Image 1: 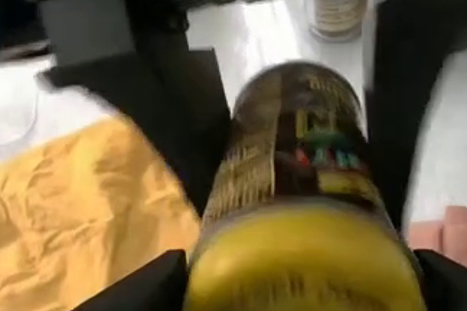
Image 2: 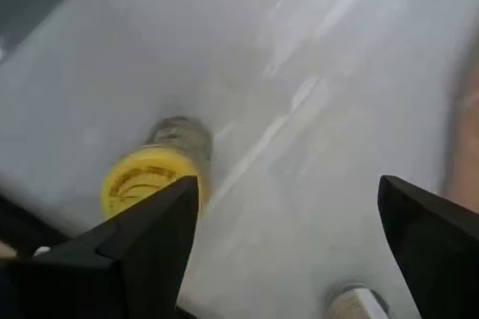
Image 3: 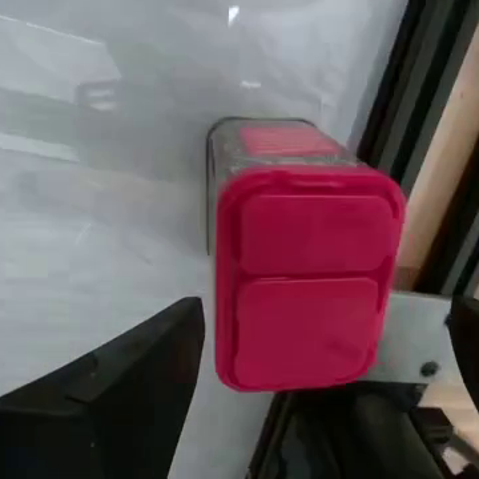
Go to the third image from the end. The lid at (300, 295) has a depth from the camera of 3.3 inches.
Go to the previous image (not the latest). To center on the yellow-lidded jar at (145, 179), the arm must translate left.
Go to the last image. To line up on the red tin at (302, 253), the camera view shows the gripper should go up.
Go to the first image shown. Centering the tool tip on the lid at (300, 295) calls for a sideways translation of 0.1 inches left.
